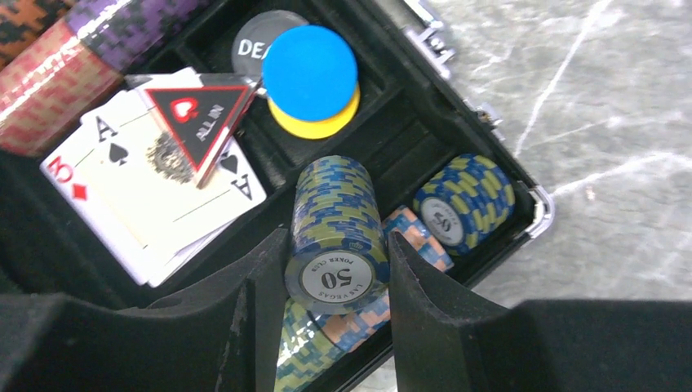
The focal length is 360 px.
> Say the depth of the briefcase seen at x=392, y=115.
19.6 cm
> What's the depth of the spot at pixel x=665, y=116 in this frame?
20.3 cm
> The spot at pixel x=647, y=98 is how far from the camera?
20.4 cm
> Compute the norm of the vector from the briefcase seen at x=392, y=115 to the spot at pixel x=179, y=116.
11.5 cm
